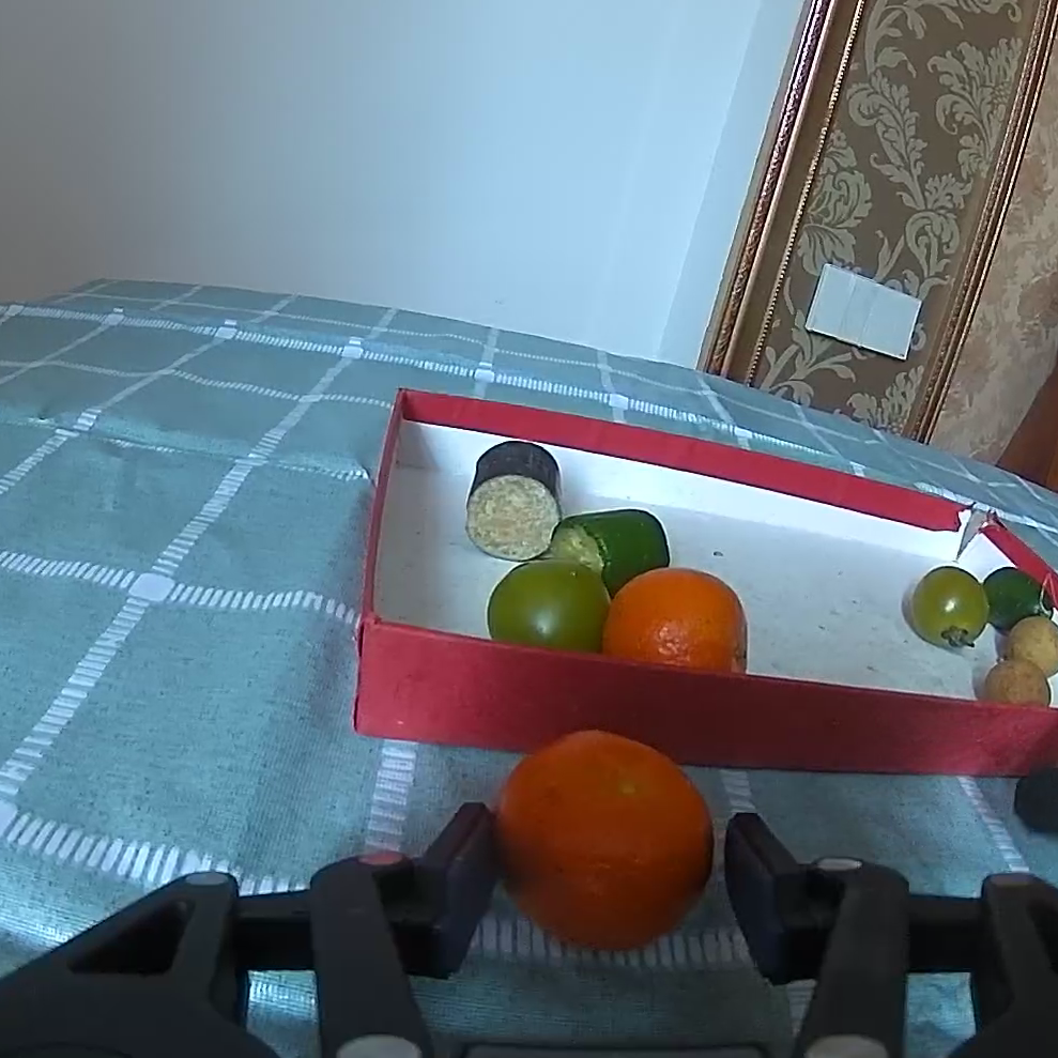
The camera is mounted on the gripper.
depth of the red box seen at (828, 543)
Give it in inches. Close to 15.1 in.
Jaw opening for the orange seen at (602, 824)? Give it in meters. About 0.038 m.
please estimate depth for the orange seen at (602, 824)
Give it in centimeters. It's about 13.4 cm away.
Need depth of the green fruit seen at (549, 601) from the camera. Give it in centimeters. It's roughly 20.8 cm from the lens.
